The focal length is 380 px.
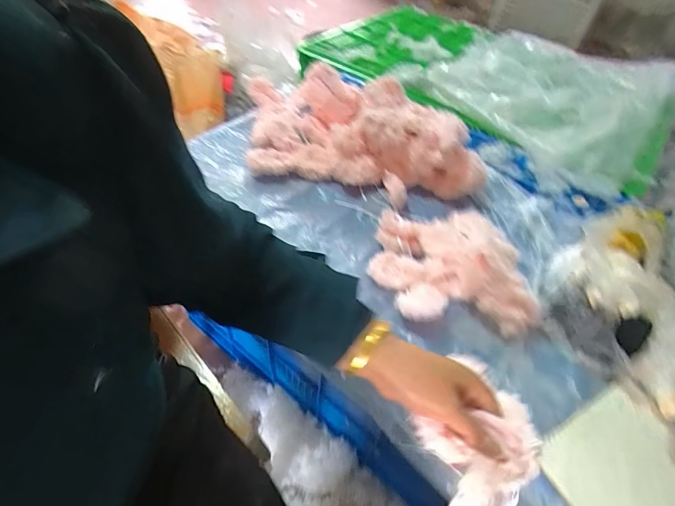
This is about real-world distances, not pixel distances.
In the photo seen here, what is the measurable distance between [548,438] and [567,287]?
230mm

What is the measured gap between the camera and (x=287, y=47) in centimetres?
110.5

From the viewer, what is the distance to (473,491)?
28.5 cm

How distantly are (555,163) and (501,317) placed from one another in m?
0.488

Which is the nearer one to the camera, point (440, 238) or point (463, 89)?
point (440, 238)

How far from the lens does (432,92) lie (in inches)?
38.94

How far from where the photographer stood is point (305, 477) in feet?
2.632

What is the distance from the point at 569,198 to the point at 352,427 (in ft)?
2.059

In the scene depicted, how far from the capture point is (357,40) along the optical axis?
1.196 m

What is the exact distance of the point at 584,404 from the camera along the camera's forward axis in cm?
48.1

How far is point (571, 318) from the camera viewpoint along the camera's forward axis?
542mm

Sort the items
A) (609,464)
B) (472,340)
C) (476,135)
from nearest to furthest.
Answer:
(609,464), (472,340), (476,135)

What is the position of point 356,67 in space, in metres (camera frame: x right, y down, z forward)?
(0.054, -0.517, 1.054)

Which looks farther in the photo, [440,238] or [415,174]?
[415,174]

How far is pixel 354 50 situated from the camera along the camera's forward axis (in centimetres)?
113.1

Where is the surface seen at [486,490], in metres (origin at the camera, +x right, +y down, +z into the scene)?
(0.113, 0.180, 0.286)

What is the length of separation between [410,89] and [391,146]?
0.341 metres

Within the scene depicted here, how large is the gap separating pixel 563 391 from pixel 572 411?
0.085 feet

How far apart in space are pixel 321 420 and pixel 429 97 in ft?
2.766

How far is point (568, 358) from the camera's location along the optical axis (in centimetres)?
53.1

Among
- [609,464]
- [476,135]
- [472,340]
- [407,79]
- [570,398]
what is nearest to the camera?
[609,464]

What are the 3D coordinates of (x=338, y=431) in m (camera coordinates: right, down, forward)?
(0.002, 0.386, 0.816)

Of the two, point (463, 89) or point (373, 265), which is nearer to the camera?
point (373, 265)
